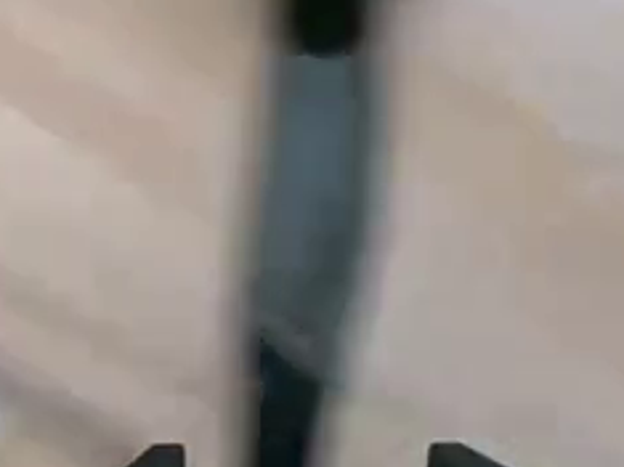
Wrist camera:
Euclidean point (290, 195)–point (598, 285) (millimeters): 51
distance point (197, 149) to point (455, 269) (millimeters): 47
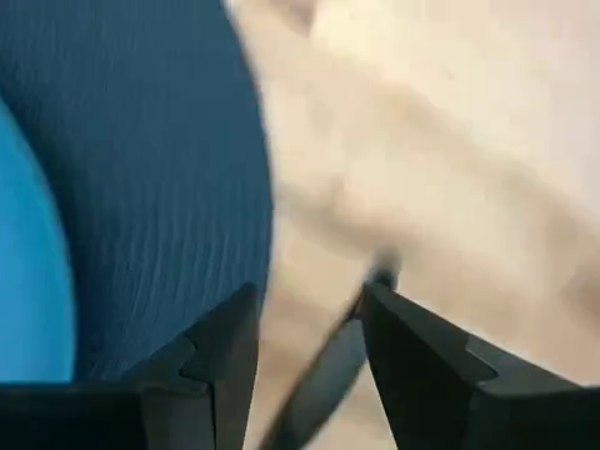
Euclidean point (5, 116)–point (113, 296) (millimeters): 76
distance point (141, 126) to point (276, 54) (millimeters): 63
